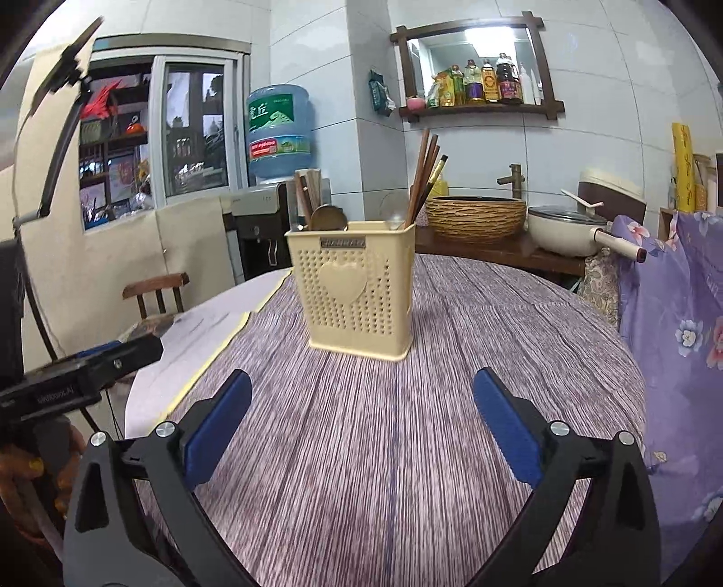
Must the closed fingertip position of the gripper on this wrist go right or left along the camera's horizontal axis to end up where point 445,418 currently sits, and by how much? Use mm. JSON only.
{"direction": "right", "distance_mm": 74}

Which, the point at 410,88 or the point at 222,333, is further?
the point at 410,88

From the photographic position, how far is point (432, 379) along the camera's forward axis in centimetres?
28.2

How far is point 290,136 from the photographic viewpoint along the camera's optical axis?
0.888m

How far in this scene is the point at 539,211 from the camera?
67.2 cm

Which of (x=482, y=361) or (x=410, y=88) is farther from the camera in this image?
(x=410, y=88)

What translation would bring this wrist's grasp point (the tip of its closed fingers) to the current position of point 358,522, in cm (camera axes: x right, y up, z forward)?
(-0.4, -12.0, 1.1)

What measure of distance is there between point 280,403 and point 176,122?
1217mm

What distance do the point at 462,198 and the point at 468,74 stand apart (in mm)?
587

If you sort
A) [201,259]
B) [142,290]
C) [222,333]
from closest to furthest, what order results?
[222,333]
[142,290]
[201,259]

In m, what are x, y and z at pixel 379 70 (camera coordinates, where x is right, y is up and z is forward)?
(0.078, 0.992, 0.956)

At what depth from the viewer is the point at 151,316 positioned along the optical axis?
743 mm

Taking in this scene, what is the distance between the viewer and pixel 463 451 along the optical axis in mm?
188

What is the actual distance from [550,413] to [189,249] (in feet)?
3.803

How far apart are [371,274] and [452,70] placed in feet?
3.864

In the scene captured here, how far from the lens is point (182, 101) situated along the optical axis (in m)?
0.796

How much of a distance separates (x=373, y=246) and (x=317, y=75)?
1087mm

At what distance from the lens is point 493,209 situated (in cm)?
75.7

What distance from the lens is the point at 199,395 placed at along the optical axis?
10.52 inches

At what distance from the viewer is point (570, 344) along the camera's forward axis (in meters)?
0.295

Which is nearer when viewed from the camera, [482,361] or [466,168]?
[482,361]

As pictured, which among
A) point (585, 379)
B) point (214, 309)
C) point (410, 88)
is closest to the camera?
point (585, 379)

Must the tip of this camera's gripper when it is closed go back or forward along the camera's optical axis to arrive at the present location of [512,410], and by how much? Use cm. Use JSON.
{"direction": "back", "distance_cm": 5.0}

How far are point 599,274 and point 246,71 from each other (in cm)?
161.5

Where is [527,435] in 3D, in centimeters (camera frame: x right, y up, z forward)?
(5.1, -4.4, 6.6)

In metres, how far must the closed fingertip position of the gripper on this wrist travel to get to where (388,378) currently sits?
0.172

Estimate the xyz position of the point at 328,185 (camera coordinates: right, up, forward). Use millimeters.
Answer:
(-138, 434, 1077)
